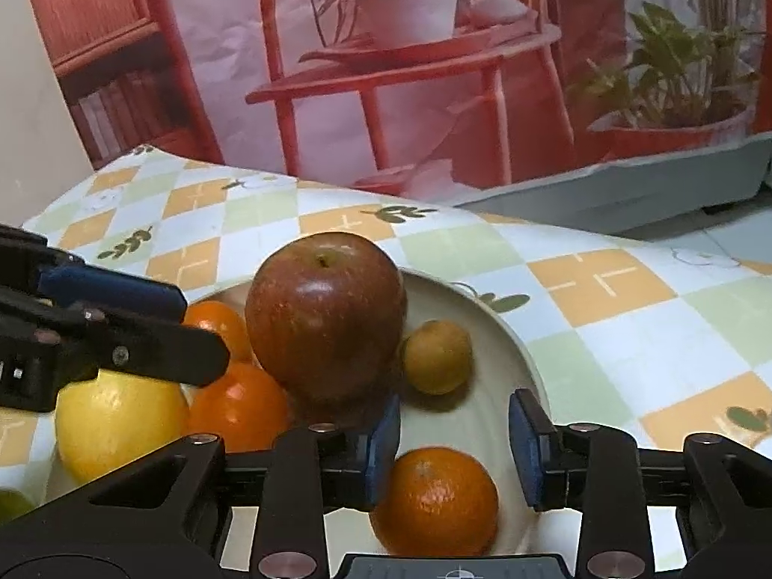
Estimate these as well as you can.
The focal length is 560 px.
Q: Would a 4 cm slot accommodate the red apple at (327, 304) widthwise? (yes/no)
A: No
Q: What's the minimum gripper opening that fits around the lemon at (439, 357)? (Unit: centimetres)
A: Around 2.6 cm, I'd say.
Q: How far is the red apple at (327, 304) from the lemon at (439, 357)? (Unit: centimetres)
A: My estimate is 4.5 cm.
